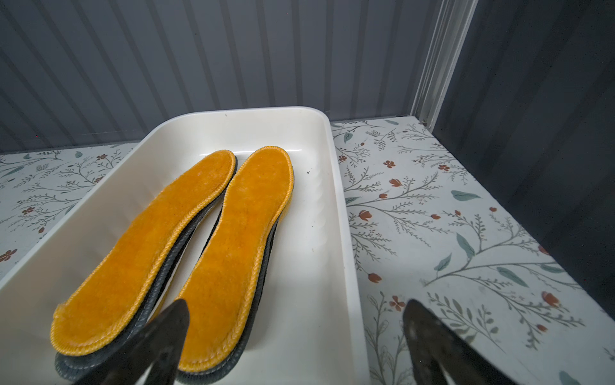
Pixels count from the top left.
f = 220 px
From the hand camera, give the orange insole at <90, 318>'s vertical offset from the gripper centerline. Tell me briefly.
Should be 6.5 centimeters down.
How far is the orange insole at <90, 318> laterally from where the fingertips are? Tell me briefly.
Should be 15.6 centimeters to the left.
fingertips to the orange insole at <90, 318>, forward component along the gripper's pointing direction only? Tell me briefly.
4.0 centimeters along the approach axis.
